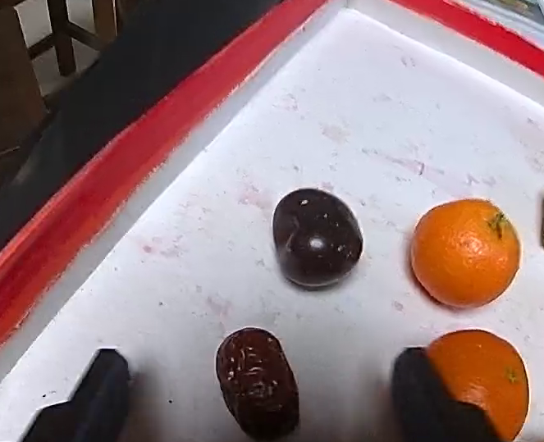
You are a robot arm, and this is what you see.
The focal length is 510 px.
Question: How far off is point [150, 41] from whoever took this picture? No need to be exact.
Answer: About 24 cm.

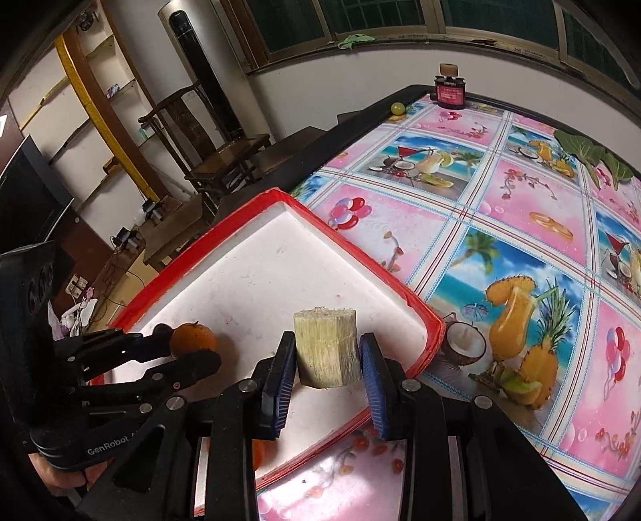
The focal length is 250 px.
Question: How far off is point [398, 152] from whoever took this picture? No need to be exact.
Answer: About 28 cm.

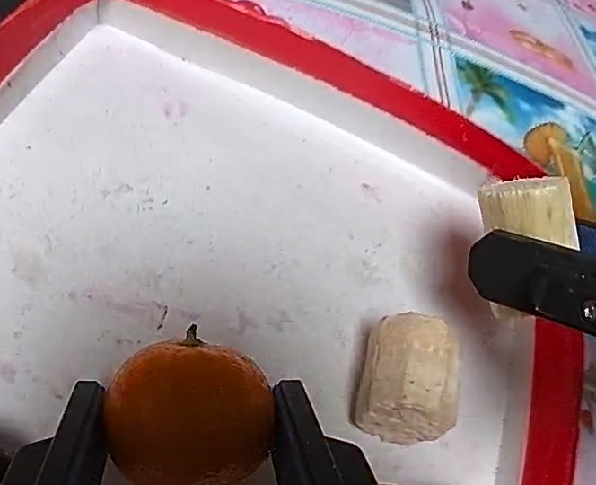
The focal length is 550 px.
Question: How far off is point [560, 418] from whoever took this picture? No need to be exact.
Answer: About 15 cm.

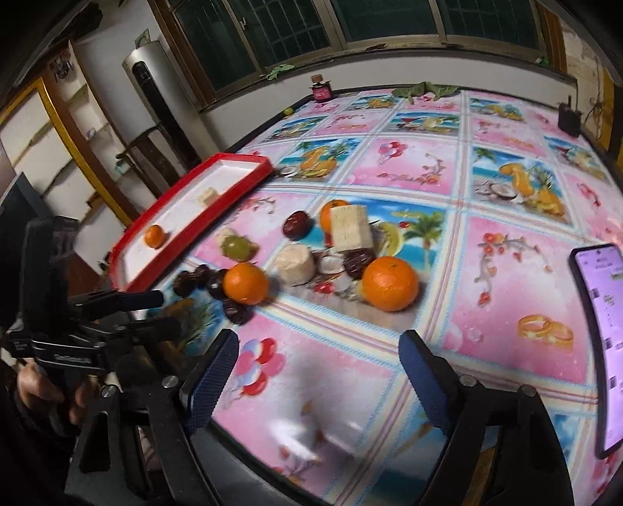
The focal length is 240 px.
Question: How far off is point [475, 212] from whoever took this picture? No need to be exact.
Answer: About 18 cm.

